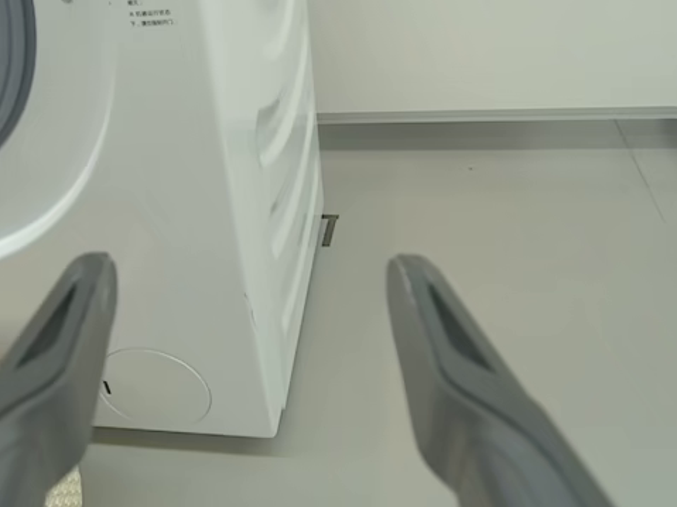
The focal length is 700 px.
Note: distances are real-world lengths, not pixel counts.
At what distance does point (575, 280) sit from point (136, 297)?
1.635ft

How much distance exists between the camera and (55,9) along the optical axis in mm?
421

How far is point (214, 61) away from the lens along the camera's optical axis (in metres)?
0.429

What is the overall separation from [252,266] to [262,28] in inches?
7.44

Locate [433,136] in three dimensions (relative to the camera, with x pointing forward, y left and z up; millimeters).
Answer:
(1122, -140, 183)

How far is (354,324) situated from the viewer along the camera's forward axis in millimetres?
760

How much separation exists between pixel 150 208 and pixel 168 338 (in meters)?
0.120

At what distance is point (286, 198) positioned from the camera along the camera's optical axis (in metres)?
0.649

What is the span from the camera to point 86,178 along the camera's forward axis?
47.2 cm

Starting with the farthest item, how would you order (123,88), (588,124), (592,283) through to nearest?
(588,124) → (592,283) → (123,88)

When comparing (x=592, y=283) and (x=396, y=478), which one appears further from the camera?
(x=592, y=283)

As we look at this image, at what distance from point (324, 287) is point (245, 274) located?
1.025 ft

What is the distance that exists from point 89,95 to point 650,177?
77.8 centimetres

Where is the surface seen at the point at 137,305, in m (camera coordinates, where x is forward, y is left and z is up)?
(0.530, 0.159, -0.041)

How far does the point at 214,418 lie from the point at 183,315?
0.113 m

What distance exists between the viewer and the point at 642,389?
66.4 centimetres

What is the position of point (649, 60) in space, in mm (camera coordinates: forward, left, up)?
(959, -388, 247)

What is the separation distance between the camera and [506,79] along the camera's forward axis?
3.217ft

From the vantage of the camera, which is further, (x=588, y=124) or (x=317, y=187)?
(x=588, y=124)

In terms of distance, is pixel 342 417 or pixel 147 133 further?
pixel 342 417

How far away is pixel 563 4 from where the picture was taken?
0.927m

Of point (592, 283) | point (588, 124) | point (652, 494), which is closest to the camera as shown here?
point (652, 494)

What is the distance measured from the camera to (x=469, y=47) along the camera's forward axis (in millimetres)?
960
